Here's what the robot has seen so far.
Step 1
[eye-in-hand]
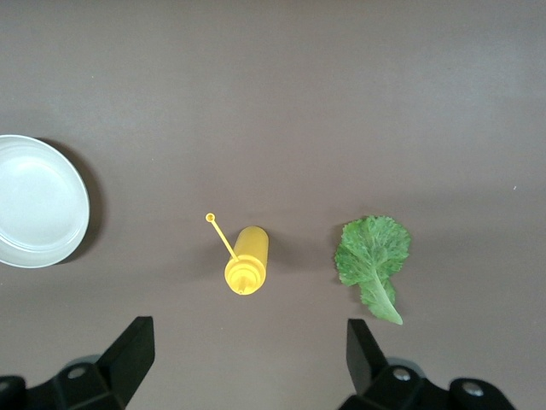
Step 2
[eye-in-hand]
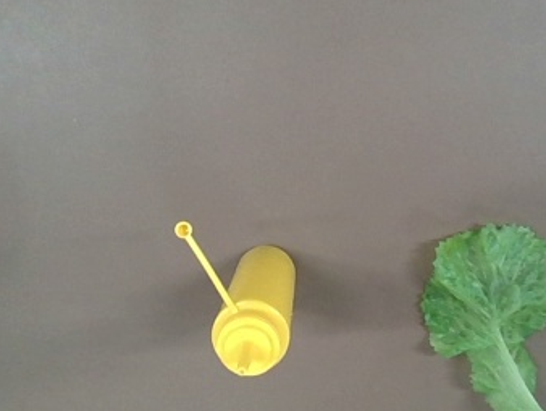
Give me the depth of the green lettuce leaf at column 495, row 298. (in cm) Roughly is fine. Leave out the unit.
49
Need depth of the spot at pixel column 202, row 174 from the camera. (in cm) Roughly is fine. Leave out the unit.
51
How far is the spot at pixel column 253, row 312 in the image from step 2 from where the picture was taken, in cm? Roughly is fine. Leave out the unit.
37
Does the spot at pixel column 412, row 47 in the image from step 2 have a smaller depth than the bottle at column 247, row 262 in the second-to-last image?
no
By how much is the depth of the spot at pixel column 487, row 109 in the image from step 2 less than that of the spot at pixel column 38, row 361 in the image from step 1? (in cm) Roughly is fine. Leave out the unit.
7
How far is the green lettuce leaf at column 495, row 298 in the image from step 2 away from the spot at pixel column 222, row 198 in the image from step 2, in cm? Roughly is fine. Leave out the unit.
23
